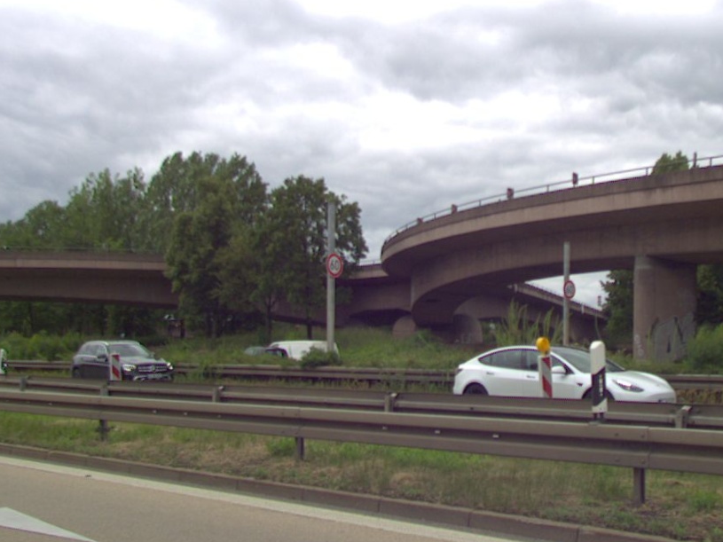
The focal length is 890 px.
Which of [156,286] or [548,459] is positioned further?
[156,286]

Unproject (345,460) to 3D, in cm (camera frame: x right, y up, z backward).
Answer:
(-16, -190, -902)

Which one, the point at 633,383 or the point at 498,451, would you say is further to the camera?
the point at 633,383

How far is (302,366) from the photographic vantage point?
27378mm

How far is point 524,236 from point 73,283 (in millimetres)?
44467

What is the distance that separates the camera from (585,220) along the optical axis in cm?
3886

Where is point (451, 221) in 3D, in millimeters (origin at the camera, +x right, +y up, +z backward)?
(4944, 2576, -47977)

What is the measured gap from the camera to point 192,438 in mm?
11530

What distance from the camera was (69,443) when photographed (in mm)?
11878

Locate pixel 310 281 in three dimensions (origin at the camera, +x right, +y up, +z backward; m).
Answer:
(-3.12, -0.72, -56.68)

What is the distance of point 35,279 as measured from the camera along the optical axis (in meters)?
74.3

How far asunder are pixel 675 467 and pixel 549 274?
41.4 meters

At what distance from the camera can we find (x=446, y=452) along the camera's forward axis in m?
8.72

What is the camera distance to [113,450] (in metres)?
11.4

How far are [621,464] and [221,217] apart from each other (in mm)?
62666

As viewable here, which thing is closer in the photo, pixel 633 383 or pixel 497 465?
pixel 497 465

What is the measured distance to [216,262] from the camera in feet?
213

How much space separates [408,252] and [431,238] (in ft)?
22.1

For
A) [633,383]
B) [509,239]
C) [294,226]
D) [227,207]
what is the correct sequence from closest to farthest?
[633,383], [509,239], [294,226], [227,207]

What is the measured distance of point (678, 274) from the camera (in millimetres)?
38027

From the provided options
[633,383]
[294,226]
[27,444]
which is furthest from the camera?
[294,226]

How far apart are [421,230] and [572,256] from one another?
41.4ft

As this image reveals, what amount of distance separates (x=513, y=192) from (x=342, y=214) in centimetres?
1609
